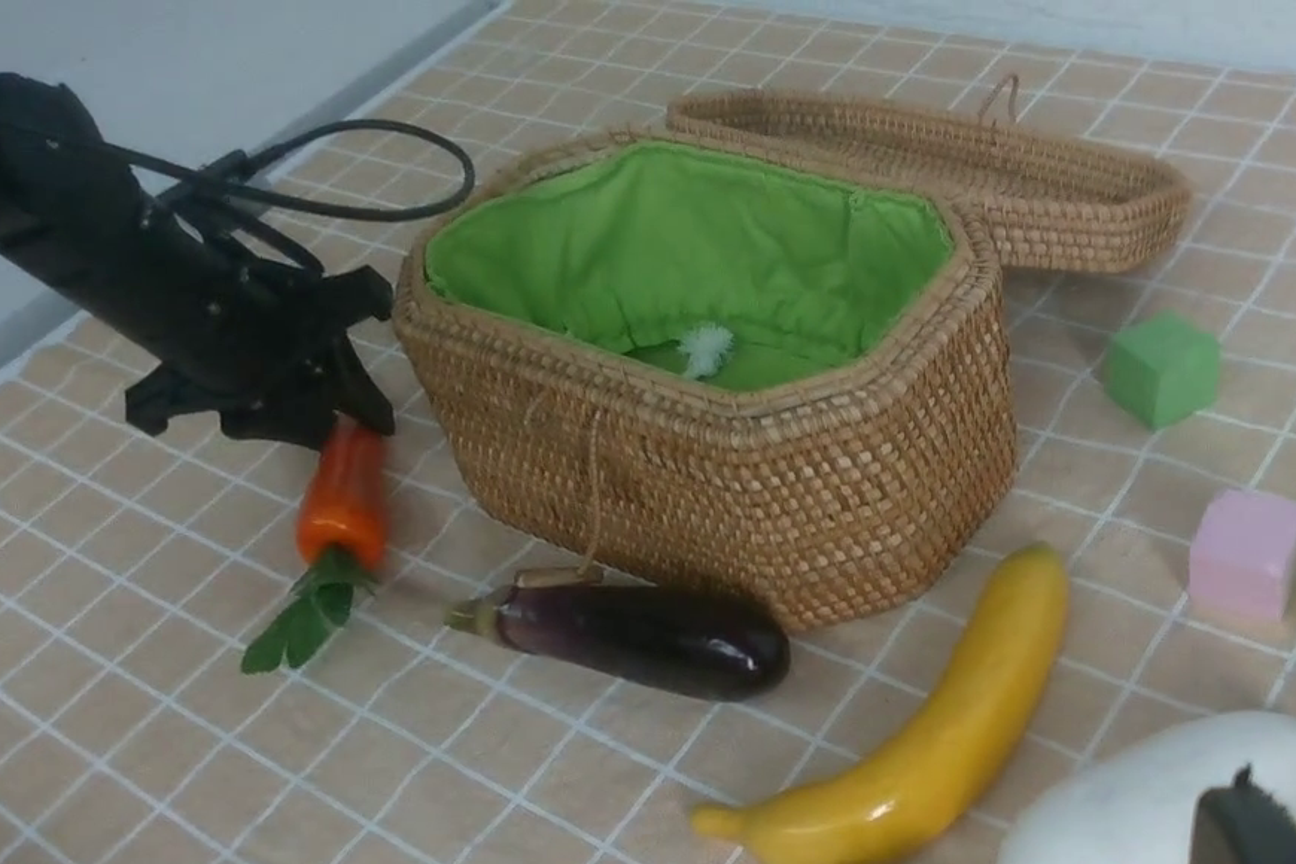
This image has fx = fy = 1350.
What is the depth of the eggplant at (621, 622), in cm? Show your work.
True span ≈ 3.9 cm
Opposite edges: (613, 675), (627, 584)
Apparent span = √((627 − 613)² + (675 − 584)²) = 92 px
Distance from the camera = focal length × true span ÷ apparent span = 1350 × 3.9 ÷ 92 = 57.2 cm
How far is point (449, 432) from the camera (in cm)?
62.5
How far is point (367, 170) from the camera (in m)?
0.99
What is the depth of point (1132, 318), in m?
0.69
